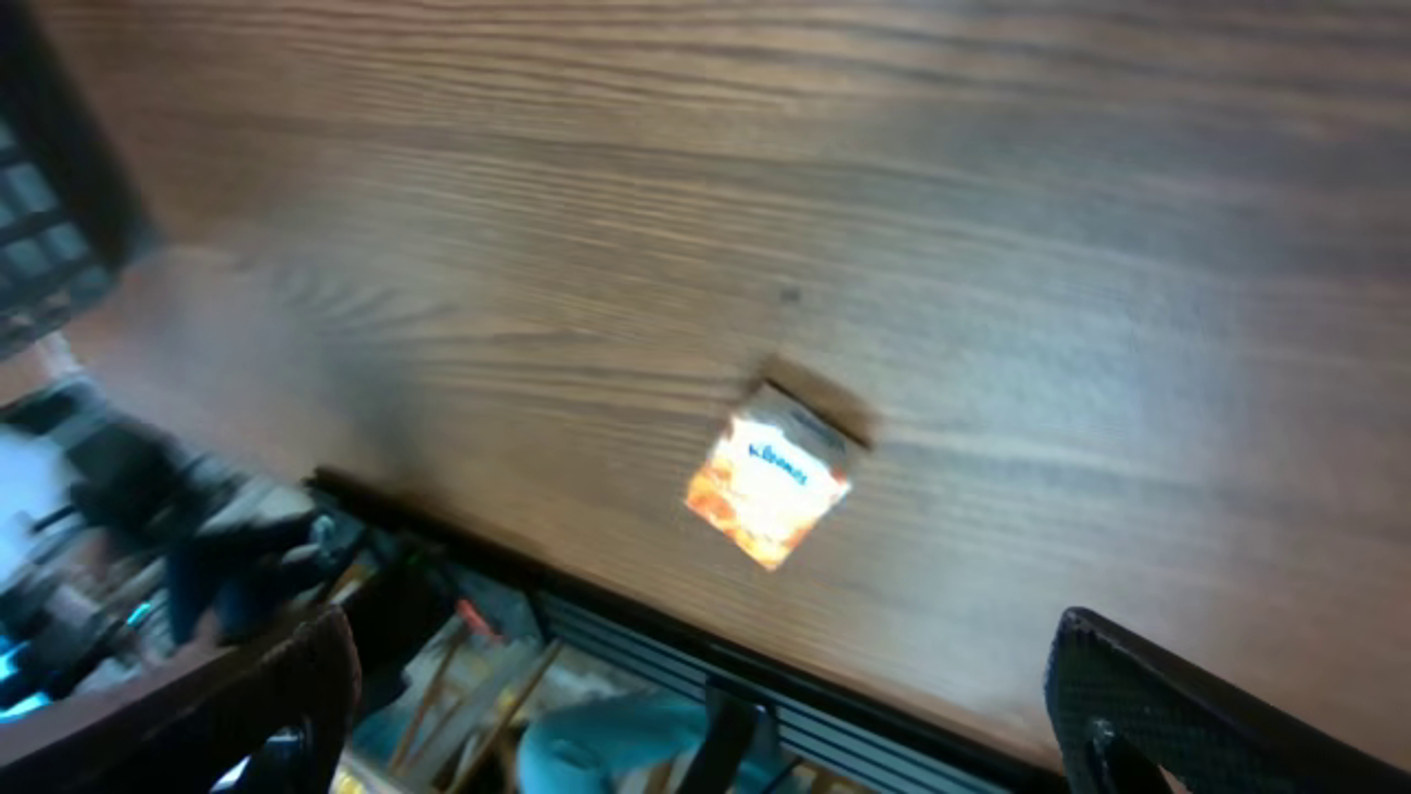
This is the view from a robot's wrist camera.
- What's the pale snack packet's width? Measure in meters. Roughly is fine. Tell me briefly.
- Somewhere near 0.05 meters.
- What's the depth to the pale snack packet? Measure in meters. Roughly is fine. Tell me briefly.
- Around 0.28 meters.
